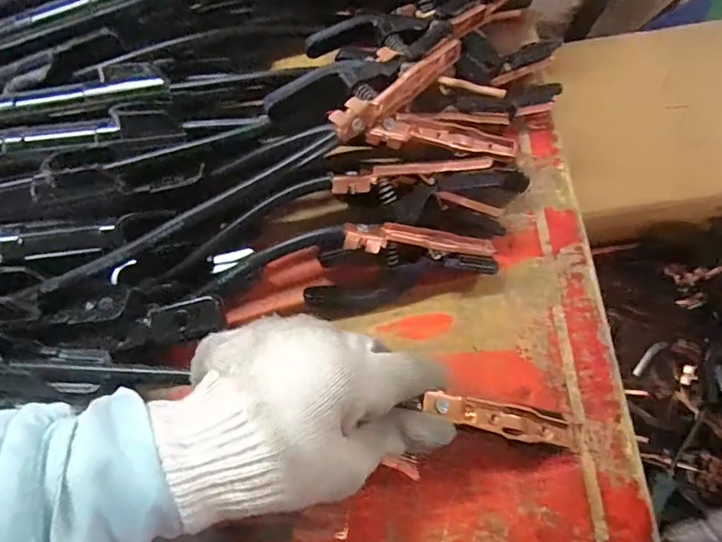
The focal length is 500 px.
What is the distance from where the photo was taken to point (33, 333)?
0.270 metres

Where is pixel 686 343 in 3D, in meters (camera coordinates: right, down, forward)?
(0.356, 0.080, 0.545)

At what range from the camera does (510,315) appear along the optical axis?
12.51 inches

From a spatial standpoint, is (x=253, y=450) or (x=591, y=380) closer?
(x=253, y=450)

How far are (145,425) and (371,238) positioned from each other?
152 millimetres

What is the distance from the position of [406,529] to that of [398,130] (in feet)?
0.747

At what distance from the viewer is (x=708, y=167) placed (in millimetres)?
461

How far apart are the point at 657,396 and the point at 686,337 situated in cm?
7.2

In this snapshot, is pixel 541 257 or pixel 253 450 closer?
pixel 253 450

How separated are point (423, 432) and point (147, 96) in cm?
25.8

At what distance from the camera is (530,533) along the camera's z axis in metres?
0.277

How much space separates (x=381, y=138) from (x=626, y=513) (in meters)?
0.253

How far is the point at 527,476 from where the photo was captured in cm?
28.5

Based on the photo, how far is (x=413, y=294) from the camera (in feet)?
1.065

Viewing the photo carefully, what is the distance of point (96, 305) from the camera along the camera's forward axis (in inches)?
11.06

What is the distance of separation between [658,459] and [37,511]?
0.536 meters

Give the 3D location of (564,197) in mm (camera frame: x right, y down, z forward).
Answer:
(142, -51, 346)

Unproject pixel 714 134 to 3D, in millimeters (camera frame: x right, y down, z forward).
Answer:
(321, -124, 452)

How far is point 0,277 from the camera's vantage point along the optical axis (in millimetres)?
271

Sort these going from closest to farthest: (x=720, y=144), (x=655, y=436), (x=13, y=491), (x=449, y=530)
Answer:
(x=13, y=491)
(x=449, y=530)
(x=720, y=144)
(x=655, y=436)

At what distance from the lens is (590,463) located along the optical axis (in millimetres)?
288

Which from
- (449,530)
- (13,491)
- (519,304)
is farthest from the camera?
(519,304)

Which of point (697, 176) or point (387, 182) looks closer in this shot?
point (387, 182)
